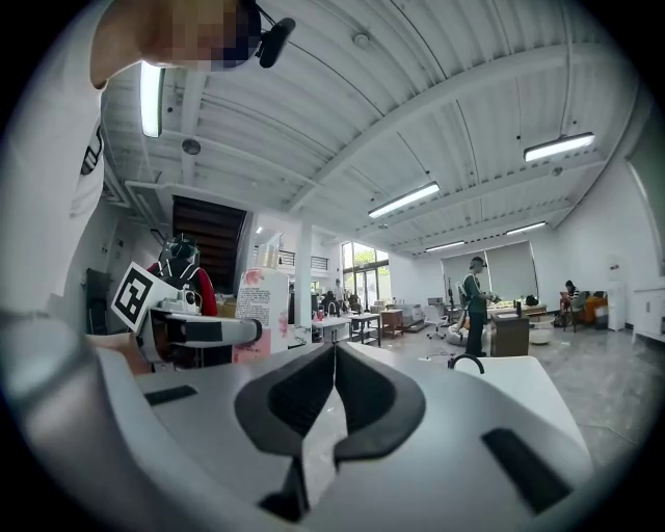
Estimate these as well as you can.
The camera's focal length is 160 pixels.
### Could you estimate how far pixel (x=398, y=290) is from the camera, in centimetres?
585.9 centimetres

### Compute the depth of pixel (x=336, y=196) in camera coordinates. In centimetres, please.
280.3 centimetres

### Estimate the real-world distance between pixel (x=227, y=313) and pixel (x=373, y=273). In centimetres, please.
491.9 centimetres

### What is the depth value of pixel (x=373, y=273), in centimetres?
582.6 centimetres

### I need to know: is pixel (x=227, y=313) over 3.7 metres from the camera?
No

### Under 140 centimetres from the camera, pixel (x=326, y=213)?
No

